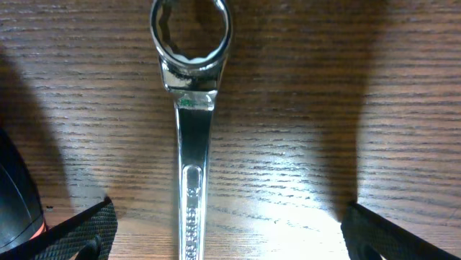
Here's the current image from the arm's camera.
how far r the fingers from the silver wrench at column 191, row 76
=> The fingertips are 0.060 m from the silver wrench at column 191, row 76.
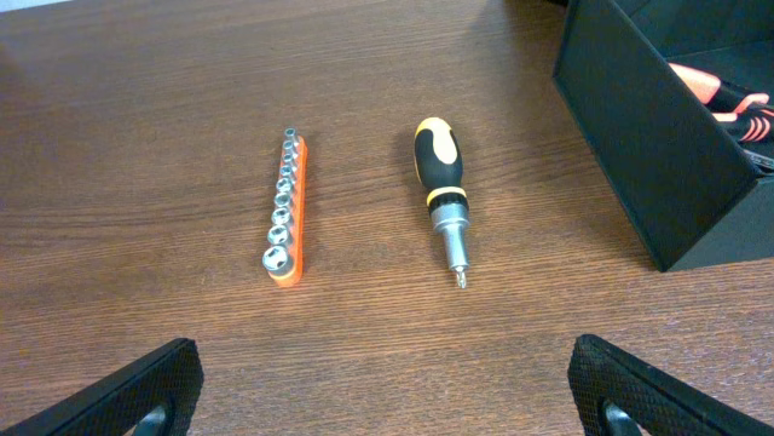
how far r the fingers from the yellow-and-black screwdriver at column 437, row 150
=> The fingertips are 0.174 m from the yellow-and-black screwdriver at column 437, row 150.
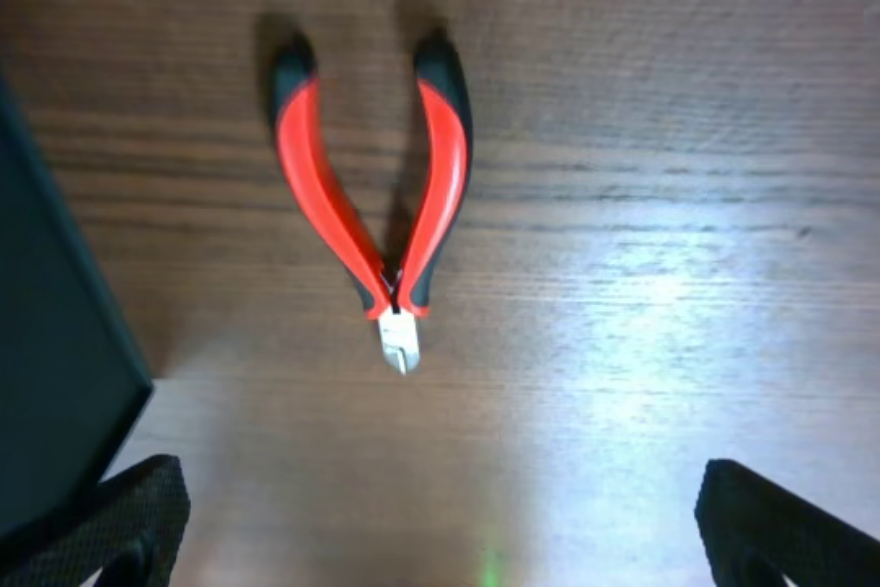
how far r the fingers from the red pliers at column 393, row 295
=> The fingertips are 0.081 m from the red pliers at column 393, row 295.
